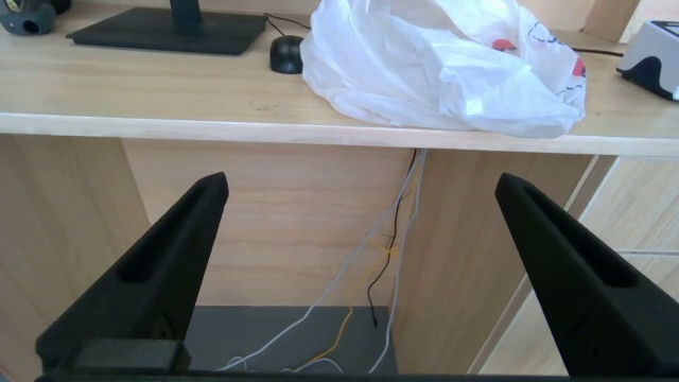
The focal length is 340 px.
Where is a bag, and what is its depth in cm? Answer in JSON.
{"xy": [446, 64], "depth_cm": 21.3}
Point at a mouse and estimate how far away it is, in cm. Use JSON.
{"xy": [283, 53], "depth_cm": 41.4}
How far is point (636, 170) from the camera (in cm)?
36.8
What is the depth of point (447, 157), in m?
0.713
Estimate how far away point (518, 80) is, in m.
0.219
